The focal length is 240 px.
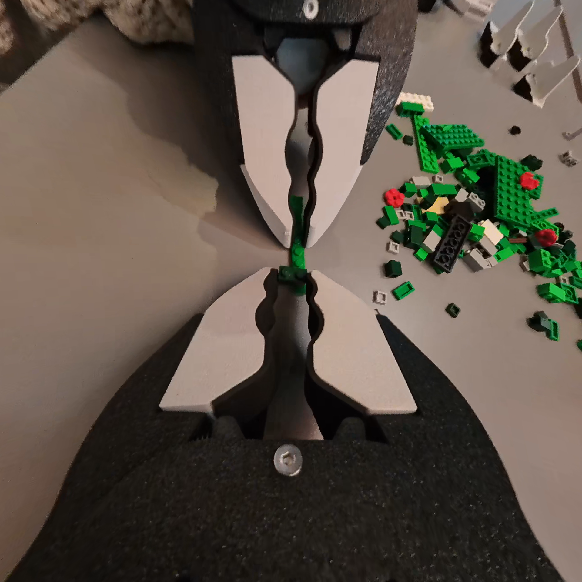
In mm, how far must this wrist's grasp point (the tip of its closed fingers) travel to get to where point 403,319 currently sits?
87

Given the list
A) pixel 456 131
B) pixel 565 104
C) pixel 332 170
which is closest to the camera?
pixel 332 170

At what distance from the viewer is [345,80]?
110 mm

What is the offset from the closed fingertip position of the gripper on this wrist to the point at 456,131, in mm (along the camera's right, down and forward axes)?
(155, -141, 87)

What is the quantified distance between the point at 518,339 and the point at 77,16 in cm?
40.3

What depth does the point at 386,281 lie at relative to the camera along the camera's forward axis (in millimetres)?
174

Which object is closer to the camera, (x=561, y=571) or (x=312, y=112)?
(x=312, y=112)

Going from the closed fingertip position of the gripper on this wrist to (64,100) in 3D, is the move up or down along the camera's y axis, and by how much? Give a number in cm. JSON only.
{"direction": "up", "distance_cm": 11.3}

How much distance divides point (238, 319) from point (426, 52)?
38.1 cm

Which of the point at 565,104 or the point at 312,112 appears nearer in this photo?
the point at 312,112

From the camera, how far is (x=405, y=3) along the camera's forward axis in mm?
98

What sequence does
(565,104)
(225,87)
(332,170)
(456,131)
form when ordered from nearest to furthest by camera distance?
1. (225,87)
2. (332,170)
3. (456,131)
4. (565,104)

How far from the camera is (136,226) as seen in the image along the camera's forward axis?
145 millimetres

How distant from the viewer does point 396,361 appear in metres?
0.075

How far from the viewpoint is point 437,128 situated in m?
0.226

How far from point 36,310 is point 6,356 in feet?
0.074

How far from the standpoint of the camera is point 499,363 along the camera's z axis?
0.176 meters

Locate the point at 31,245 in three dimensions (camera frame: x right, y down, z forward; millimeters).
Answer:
(-136, -24, 128)

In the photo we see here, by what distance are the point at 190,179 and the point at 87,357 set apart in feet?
0.391

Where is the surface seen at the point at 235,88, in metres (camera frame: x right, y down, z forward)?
(-0.024, -0.090, 0.108)

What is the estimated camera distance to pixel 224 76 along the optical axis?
106 millimetres

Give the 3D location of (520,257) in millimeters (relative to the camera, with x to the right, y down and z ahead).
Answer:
(202, -29, 214)

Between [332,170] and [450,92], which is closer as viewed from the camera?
[332,170]

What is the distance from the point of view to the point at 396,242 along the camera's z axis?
0.609ft

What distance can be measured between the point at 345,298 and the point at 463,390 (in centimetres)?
12.6

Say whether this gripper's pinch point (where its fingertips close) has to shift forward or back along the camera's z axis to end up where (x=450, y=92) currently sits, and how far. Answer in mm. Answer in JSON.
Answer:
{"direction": "forward", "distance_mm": 123}

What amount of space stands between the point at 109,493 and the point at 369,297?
154mm
